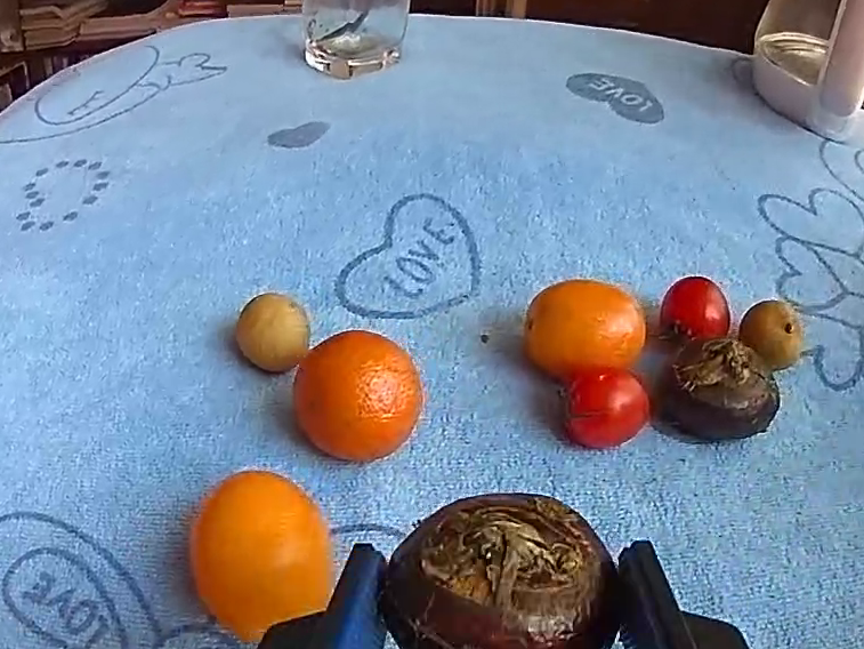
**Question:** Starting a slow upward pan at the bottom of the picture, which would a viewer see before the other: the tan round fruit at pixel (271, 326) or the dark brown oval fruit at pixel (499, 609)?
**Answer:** the dark brown oval fruit

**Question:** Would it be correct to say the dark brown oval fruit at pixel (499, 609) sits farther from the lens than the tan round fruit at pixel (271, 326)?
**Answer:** no

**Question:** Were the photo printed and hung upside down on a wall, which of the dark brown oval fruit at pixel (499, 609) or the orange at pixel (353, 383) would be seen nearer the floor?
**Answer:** the orange

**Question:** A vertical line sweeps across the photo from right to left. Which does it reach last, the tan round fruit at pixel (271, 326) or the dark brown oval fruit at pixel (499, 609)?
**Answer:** the tan round fruit

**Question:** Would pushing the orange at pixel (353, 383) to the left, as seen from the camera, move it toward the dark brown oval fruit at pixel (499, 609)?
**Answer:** no

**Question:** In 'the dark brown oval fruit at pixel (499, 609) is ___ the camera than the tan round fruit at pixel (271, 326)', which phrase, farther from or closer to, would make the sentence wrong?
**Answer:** farther from

